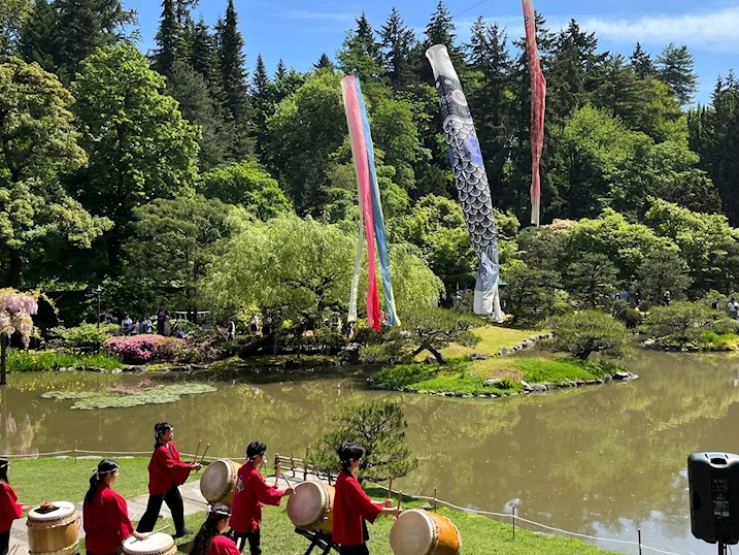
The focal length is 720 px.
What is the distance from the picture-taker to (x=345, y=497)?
5.66 metres

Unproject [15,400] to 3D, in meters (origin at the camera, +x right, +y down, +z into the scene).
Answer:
(-8.94, 3.11, 18.42)

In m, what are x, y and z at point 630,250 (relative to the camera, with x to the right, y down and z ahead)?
(12.04, -1.26, 33.18)

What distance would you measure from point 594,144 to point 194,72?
27.2 metres

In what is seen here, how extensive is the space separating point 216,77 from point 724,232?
36.2m

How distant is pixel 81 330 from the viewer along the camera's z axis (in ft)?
79.0

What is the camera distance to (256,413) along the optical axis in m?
17.0

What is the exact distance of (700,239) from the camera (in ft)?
114

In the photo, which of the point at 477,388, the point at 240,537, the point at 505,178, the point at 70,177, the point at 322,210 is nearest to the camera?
the point at 240,537

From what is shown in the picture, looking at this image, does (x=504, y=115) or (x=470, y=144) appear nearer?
(x=470, y=144)

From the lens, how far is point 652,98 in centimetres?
5550

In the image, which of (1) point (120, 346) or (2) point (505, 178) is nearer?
(1) point (120, 346)

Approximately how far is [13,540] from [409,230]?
94.8 feet

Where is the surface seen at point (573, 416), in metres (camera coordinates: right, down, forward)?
(4.64, 3.15, 16.39)

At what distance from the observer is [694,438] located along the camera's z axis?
46.7 feet

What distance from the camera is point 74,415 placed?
54.9 ft

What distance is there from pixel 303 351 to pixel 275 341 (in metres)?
0.99

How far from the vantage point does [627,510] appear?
10.3 meters

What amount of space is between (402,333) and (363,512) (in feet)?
49.6

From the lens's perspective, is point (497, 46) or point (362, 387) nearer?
point (362, 387)

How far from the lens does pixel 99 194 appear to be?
30.8 m

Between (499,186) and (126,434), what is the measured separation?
127 ft

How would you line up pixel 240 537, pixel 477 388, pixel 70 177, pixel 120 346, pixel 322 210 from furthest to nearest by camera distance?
1. pixel 322 210
2. pixel 70 177
3. pixel 120 346
4. pixel 477 388
5. pixel 240 537
